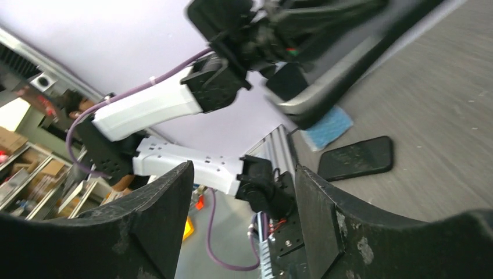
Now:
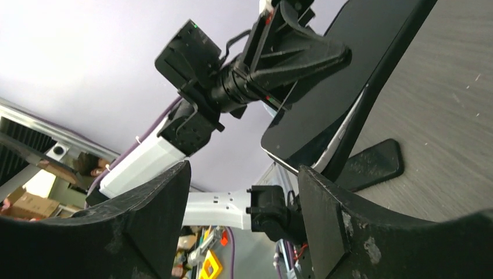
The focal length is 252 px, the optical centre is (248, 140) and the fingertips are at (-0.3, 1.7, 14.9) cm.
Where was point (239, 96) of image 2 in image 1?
[269, 55]
